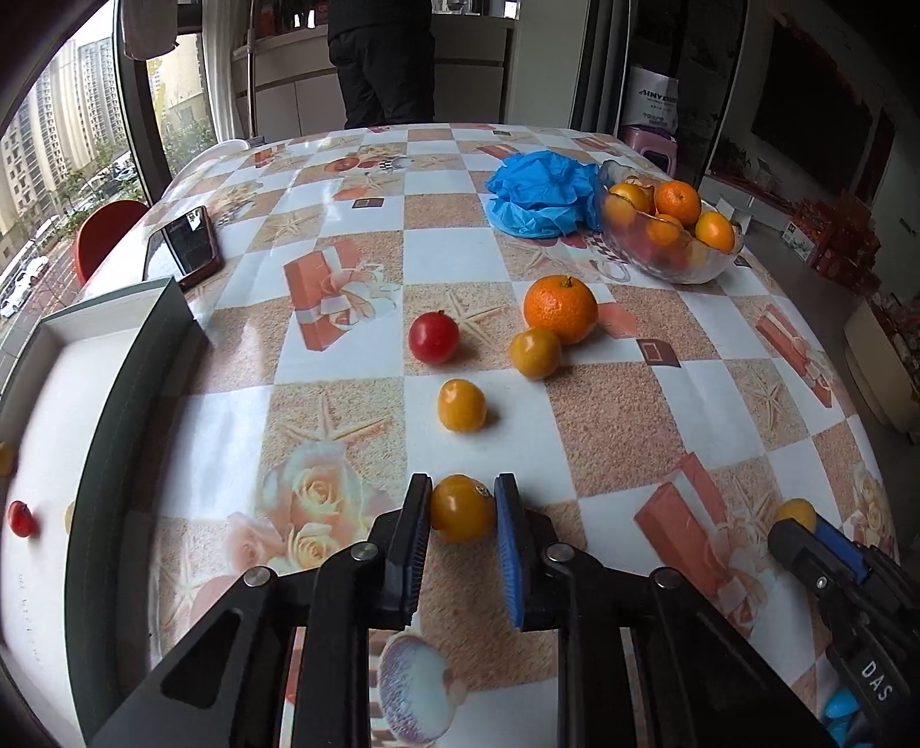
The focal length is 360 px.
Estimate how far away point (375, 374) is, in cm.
15.8
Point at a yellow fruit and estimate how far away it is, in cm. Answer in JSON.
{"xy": [461, 507], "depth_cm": 10.7}
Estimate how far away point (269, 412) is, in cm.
14.3
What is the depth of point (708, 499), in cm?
12.9
